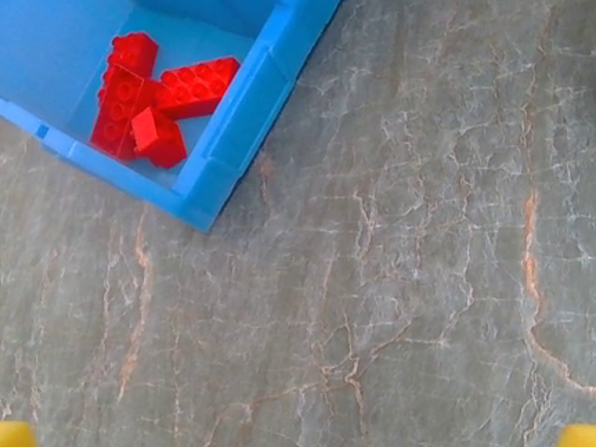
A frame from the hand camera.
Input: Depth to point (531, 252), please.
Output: Estimated at 27.2 centimeters.
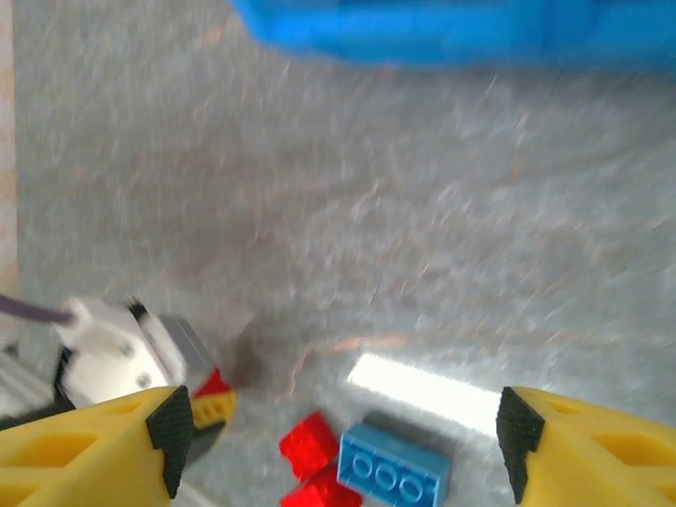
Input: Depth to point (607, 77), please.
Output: Estimated at 18.7 centimeters.
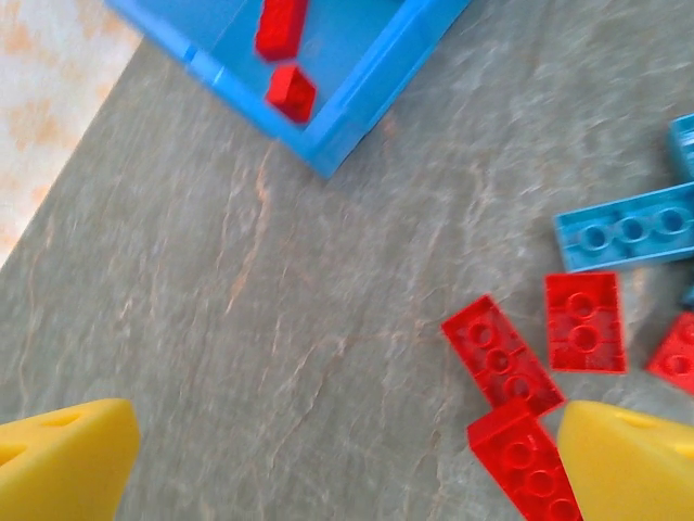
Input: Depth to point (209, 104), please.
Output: Estimated at 39.7 centimeters.
